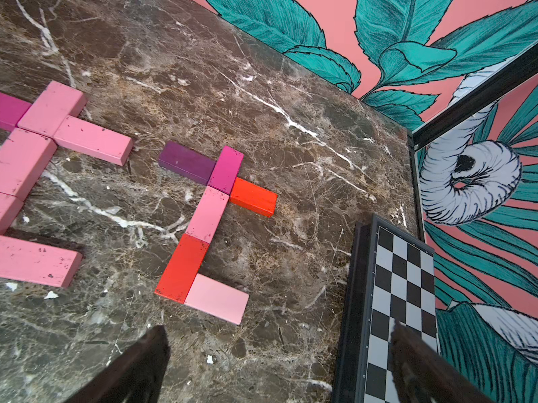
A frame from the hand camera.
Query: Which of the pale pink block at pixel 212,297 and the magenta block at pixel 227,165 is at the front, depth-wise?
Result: pale pink block
